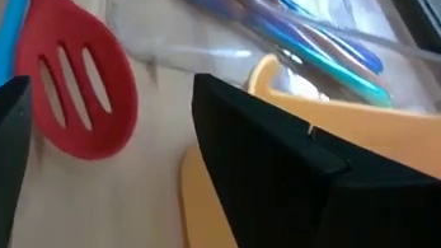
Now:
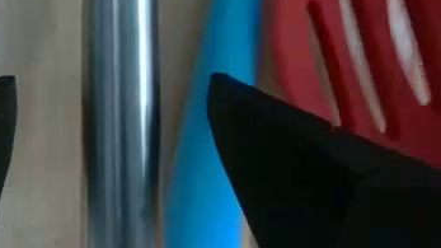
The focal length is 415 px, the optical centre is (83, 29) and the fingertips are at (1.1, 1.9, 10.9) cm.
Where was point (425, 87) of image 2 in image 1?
[109, 104]
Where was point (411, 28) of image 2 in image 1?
[99, 75]
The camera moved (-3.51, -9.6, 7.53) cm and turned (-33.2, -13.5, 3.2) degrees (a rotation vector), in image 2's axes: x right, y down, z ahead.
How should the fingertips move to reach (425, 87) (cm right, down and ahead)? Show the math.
Match in image 1: (109, 104)
Lens distortion: small
Corrected for the turn = (109, 104) rotated by (33.2, 13.5, -3.2) degrees = (216, -155)
Parallax in y = -155 - 87 = -242 px
Pixels from centre = -155 - 29 = -184 px
Depth = (focal length * move down - pixels from centre * move ahead) / parallax = (415 * (-9.6) - (-184) * 7.53) / (-242) = (-3984 - (-1385.52)) / (-242) = -2598.48 / (-242) = 10.7 cm
Right of the camera = (x - centre x) * depth / focal length = (425 - 83) * 10.7 / 415 = 8.8 cm
Down from the camera = (y - centre y) * depth / focal length = (87 - 29) * 10.7 / 415 = 1.5 cm
Offset = (right, down, depth) - fingertips = (8.8, 1.5, 10.7) - (1.1, 1.9, 10.9) = (7.7, -0.4, -0.2) cm
Between the fingers? no
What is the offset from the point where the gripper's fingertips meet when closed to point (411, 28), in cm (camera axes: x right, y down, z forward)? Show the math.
Match in image 1: (99, 75)
Lens distortion: small
Corrected for the turn = (99, 75) rotated by (33.2, 13.5, -3.2) degrees = (206, -190)
Parallax in y = -190 - 28 = -218 px
Pixels from centre = -190 - 29 = -219 px
Depth = (focal length * move down - pixels from centre * move ahead) / parallax = (415 * (-9.6) - (-219) * 7.53) / (-218) = (-3984 - (-1649.07)) / (-218) = -2334.93 / (-218) = 10.7 cm
Right of the camera = (x - centre x) * depth / focal length = (411 - 83) * 10.7 / 415 = 8.5 cm
Down from the camera = (y - centre y) * depth / focal length = (28 - 29) * 10.7 / 415 = 0.0 cm
Offset = (right, down, depth) - fingertips = (8.5, 0.0, 10.7) - (1.1, 1.9, 10.9) = (7.4, -1.9, -0.2) cm
Between the fingers? no
